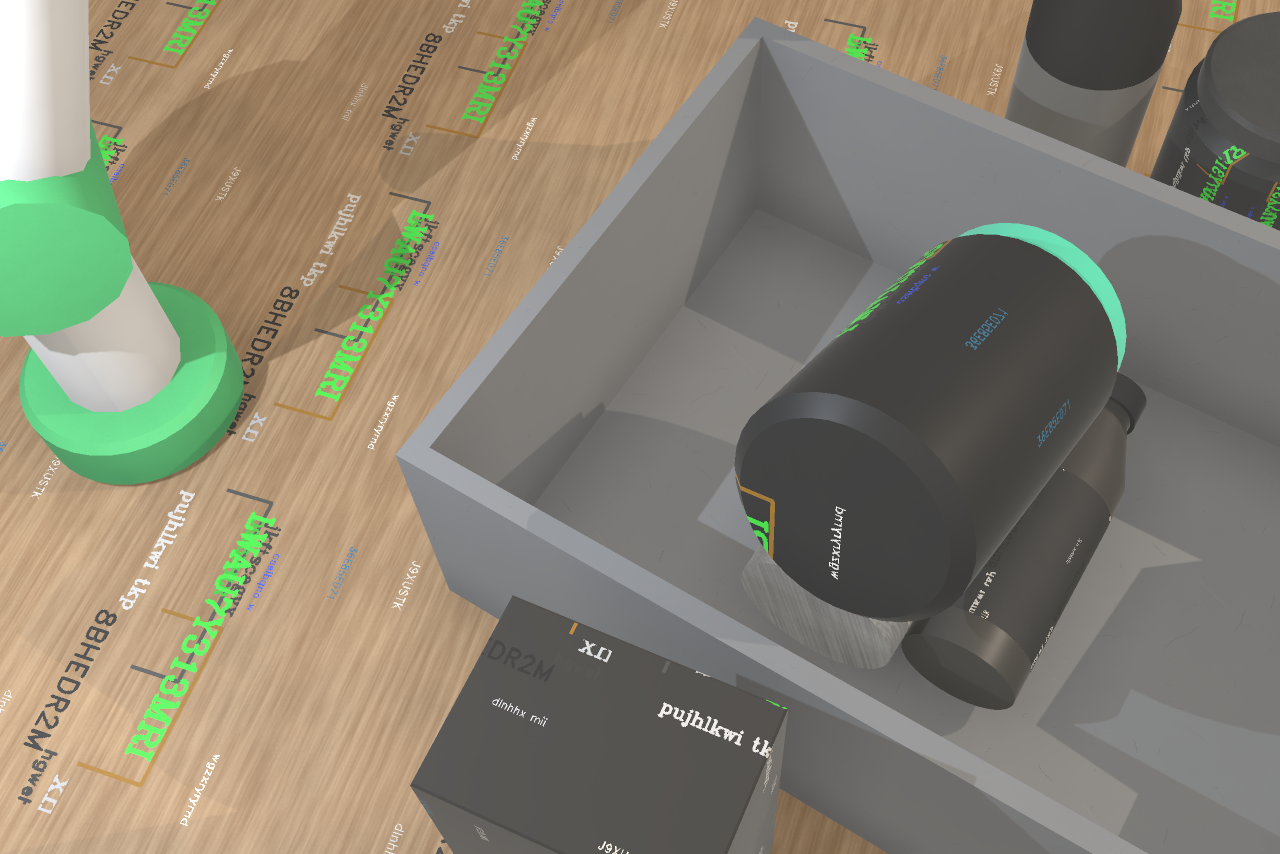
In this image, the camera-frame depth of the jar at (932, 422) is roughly 440mm.
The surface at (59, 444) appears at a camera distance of 636mm.
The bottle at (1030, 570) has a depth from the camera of 560mm.
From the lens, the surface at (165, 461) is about 648mm away.
